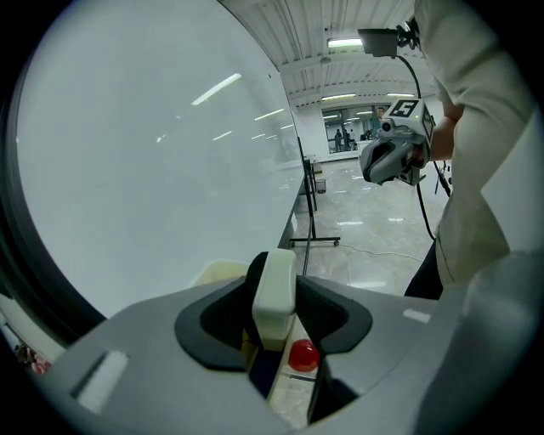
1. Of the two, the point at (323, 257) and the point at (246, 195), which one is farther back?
The point at (323, 257).
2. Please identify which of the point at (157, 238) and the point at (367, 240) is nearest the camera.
The point at (157, 238) is nearer.
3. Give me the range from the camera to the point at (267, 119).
It's roughly 371mm from the lens.
